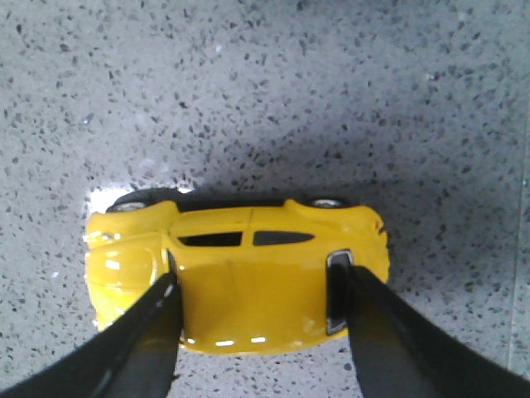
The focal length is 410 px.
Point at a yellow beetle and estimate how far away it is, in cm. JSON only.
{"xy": [260, 267], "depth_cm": 11.4}
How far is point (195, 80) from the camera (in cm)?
14.3
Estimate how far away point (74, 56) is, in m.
0.143
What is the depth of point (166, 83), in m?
0.144
